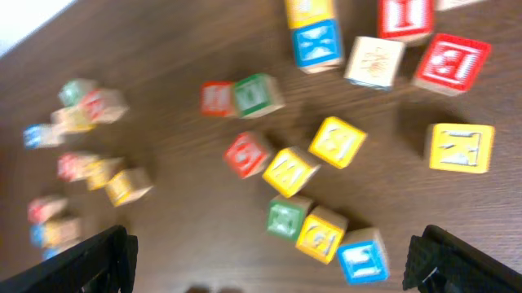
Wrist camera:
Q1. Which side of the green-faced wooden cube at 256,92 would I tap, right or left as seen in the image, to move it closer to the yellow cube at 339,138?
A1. left

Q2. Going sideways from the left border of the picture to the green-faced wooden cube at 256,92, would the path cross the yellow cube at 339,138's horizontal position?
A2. no

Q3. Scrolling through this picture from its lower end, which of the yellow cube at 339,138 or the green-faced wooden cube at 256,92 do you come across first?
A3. the yellow cube

